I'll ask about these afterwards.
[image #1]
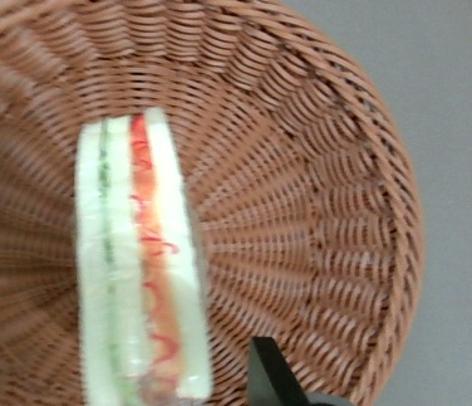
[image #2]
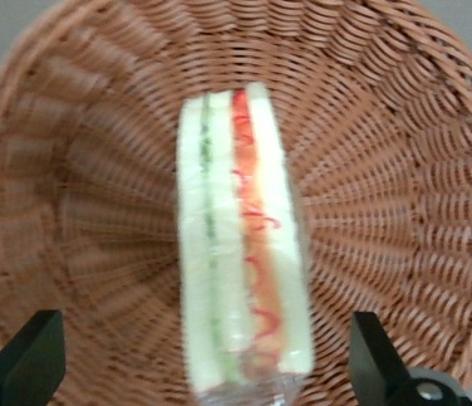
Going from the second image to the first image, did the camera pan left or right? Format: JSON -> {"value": "right"}
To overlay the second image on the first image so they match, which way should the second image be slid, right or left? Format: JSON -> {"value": "left"}
